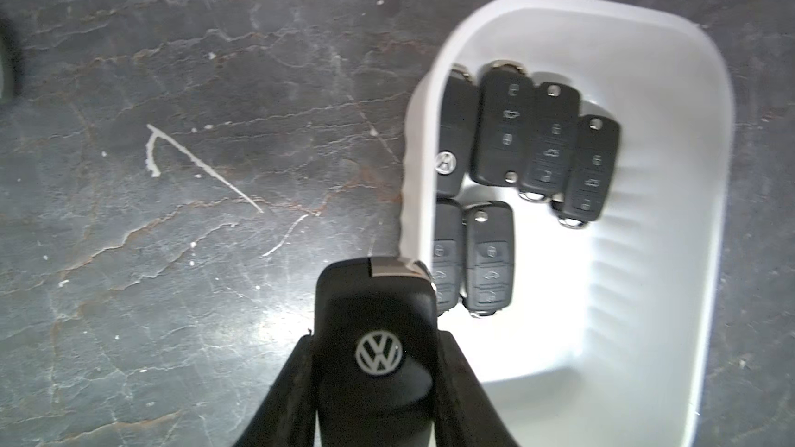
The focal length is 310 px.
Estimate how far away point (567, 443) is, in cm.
19.7
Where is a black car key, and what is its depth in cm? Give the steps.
Pixel: (489, 217)
Opposite edges: (488, 314), (490, 202)
Size in pixels = √((490 - 488)² + (314 - 202)²) = 112 px
Physical size ≈ 6.6 cm
Distance from the camera = focal length × physical size / size in pixels = 310 × 6.6 / 112 = 18.3 cm
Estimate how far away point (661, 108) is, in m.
0.178
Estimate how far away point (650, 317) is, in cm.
18.6
